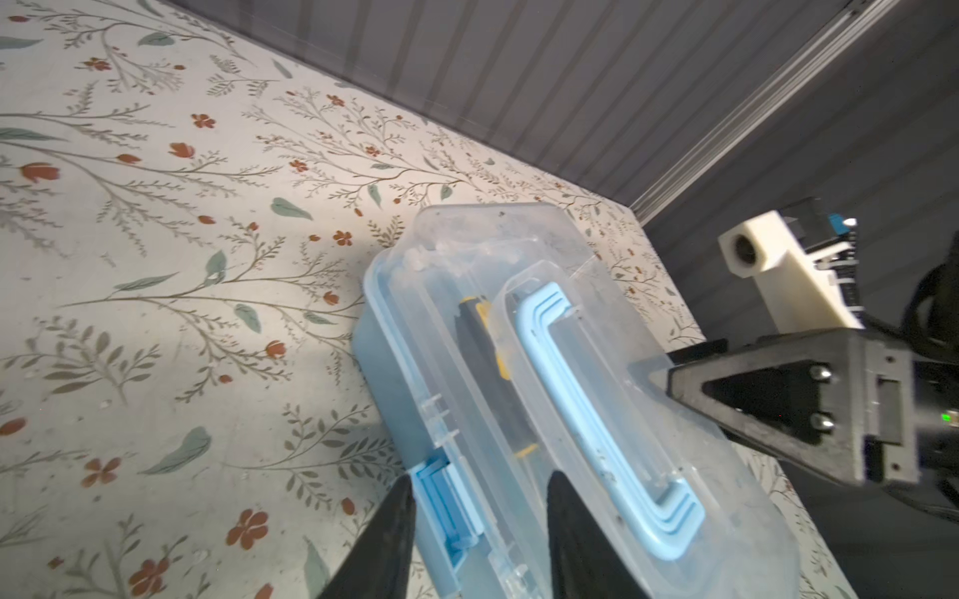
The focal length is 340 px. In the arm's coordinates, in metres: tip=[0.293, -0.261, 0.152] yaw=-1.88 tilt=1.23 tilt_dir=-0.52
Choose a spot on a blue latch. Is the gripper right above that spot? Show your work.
Blue latch: pixel (446, 498)
Going straight down, the gripper lands at: (348, 550)
Offset right in the image: about 0.024 m
Offset up in the image: about 0.014 m
Image right, in the arm's axes = (cos(yaw), sin(yaw)) = (cos(-1.88), sin(-1.88)) = (-0.304, -0.953)
Image up, in the arm's axes = (-sin(yaw), cos(yaw)) = (0.953, -0.304)
Move = offset right * image right + offset up * image up = 0.024 * (-0.304, -0.953) + 0.014 * (0.953, -0.304) = (0.006, -0.027) m
Goal = tip + move = (0.293, -0.261) + (0.006, -0.027) = (0.299, -0.288) m
Distance to move = sqrt(0.006^2 + (-0.027)^2) = 0.028 m
Lined up (within 0.02 m)? 0.028 >= 0.02, so no
